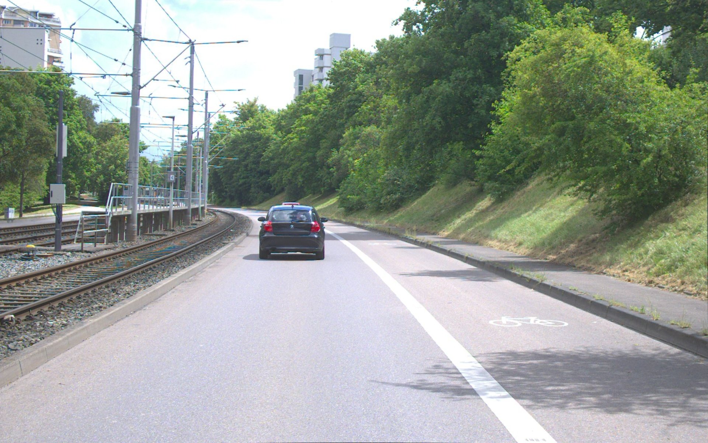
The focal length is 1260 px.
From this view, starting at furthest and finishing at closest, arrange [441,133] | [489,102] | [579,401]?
[441,133] → [489,102] → [579,401]

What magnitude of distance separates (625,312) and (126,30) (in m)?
31.9

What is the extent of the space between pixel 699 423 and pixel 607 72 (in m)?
19.1

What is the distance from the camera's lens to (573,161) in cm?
2679

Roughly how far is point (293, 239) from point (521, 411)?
2268cm

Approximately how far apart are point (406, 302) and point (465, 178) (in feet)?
165

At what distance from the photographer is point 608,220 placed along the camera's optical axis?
2802 cm

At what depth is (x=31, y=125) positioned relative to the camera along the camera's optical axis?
73087mm

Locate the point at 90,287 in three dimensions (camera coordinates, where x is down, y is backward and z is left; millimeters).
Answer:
(1217, -21891, 4525)

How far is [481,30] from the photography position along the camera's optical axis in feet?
192

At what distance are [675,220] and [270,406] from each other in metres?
18.2

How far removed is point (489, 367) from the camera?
470 inches

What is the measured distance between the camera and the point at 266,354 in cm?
1273

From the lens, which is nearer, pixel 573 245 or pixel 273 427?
pixel 273 427

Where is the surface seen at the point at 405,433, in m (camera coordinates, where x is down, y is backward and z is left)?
(1.46, -8.56, -0.36)

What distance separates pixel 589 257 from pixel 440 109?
97.5 ft

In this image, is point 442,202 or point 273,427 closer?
point 273,427

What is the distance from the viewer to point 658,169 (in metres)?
26.1

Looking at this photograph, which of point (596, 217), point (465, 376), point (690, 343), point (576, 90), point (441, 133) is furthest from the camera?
point (441, 133)

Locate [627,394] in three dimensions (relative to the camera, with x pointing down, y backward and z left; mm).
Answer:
(1431, -10241, -2237)

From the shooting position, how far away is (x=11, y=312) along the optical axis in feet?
56.0

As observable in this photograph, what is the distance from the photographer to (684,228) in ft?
80.6

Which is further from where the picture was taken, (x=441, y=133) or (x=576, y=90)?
(x=441, y=133)
